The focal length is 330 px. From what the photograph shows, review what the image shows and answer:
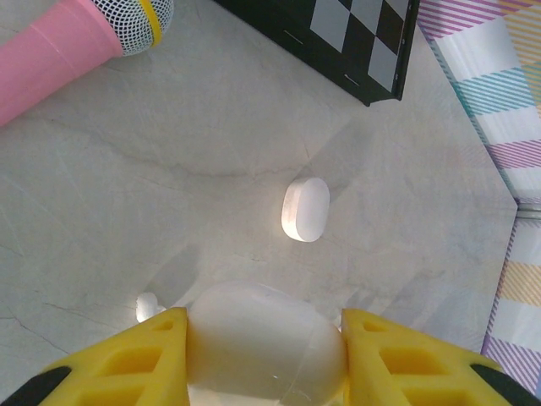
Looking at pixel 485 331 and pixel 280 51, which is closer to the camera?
pixel 280 51

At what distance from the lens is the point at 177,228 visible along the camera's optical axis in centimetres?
25.0

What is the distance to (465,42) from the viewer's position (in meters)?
0.455

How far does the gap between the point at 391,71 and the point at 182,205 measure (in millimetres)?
249

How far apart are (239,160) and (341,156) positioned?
0.428 feet

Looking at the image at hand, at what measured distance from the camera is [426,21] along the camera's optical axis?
45.1 centimetres

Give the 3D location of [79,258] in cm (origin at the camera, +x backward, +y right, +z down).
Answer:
(-21.1, -11.9, 3.5)

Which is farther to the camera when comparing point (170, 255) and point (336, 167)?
point (336, 167)

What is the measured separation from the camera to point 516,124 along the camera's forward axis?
21.75 inches

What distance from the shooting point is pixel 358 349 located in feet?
0.230

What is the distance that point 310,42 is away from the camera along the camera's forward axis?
278 mm

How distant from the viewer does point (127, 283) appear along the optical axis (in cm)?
23.0

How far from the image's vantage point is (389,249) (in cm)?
42.3

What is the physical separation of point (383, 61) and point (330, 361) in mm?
320

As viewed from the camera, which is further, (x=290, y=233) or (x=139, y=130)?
(x=290, y=233)

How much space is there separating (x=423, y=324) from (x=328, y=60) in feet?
1.334

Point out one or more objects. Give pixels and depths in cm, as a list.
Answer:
- pink microphone (68, 41): 17.0 cm
- white case (254, 342): 8.0 cm
- tiny white earbud (148, 304): 22.8 cm
- table (169, 187): 24.4 cm
- checkerboard (363, 41): 30.6 cm

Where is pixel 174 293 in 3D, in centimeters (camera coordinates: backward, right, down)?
(-25.2, -6.9, 6.8)
